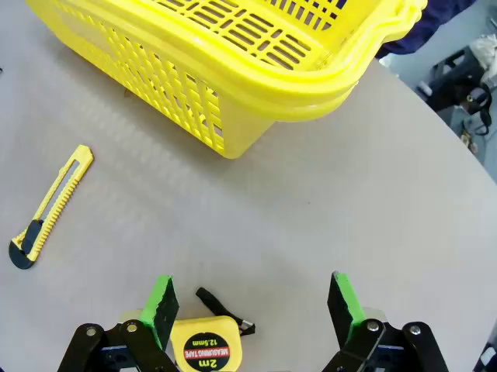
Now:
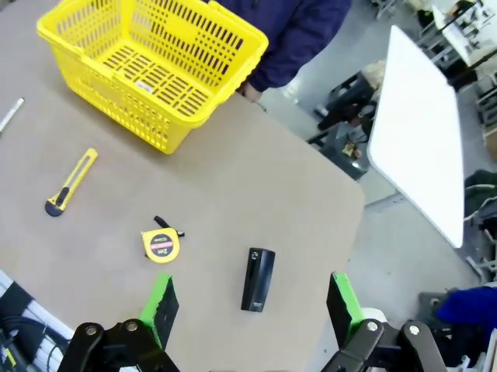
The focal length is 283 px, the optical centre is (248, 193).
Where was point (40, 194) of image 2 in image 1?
[6, 226]
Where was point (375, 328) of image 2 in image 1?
on the gripper
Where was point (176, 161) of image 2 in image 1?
[249, 173]
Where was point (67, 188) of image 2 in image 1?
[38, 222]
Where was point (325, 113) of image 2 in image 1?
[429, 92]
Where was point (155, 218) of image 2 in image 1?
[199, 292]
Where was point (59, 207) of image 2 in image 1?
[27, 255]
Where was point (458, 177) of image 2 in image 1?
out of view
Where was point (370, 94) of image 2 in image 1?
[479, 74]
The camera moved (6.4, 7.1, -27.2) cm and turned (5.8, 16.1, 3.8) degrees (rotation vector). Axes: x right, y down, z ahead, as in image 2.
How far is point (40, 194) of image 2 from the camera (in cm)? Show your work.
In image 1: (6, 226)
Lens distortion: too large to triangulate
Depth: about 40.8 cm
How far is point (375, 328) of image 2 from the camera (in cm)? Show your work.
In image 1: it moves with the camera, so can't triangulate
Depth: about 8.8 cm
